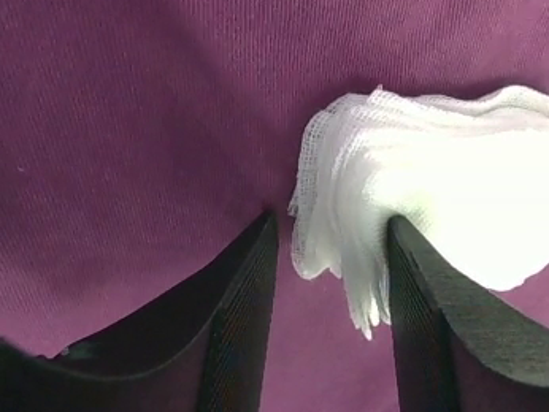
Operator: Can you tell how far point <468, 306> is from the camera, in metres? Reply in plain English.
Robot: 0.09 meters.
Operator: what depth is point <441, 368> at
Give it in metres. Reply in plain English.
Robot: Depth: 0.08 meters.
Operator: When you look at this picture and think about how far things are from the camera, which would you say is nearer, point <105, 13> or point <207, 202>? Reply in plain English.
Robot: point <105, 13>
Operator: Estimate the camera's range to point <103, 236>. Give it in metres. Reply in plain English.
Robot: Roughly 0.14 meters from the viewpoint.
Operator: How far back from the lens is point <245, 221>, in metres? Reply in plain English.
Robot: 0.15 meters, roughly.
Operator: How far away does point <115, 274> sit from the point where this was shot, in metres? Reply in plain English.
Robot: Around 0.15 meters.
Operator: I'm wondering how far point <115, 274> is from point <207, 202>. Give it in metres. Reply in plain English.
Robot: 0.03 meters or so.
